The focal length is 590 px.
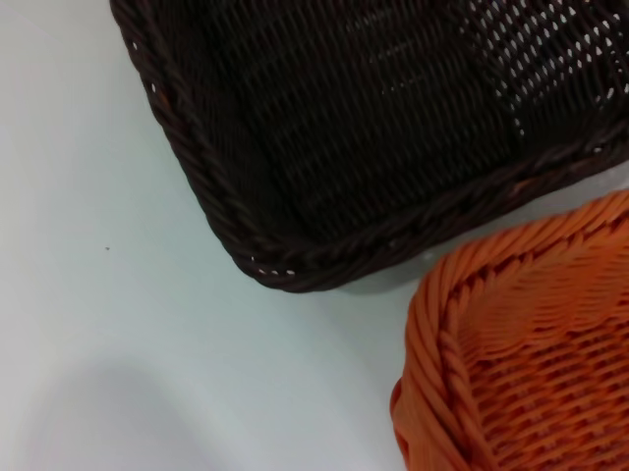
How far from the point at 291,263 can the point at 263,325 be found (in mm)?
91

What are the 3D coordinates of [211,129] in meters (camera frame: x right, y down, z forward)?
(-0.047, -0.047, 0.257)

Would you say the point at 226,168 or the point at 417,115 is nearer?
the point at 226,168

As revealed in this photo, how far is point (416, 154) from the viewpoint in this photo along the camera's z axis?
327 millimetres

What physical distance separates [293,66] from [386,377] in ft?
0.589

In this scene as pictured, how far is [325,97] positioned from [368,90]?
0.079ft

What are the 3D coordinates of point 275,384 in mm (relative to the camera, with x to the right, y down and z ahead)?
(-23, 74, 300)

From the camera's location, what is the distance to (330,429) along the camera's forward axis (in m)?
0.295

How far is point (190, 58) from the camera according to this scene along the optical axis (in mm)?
286

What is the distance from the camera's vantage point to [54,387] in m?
0.298

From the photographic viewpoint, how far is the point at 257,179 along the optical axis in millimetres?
289

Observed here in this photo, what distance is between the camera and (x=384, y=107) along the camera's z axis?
0.334 m

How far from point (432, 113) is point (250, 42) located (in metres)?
0.112

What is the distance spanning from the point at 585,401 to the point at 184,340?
7.79 inches

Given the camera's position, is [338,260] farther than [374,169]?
No

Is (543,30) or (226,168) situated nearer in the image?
(226,168)

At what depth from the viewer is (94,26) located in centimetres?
34.8

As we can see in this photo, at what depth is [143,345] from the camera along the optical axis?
30.4 cm

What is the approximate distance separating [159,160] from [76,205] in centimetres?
5.0

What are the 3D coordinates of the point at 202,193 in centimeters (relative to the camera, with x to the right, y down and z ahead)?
(-4.7, -1.7, 23.7)

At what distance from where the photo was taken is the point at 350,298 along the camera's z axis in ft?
1.021
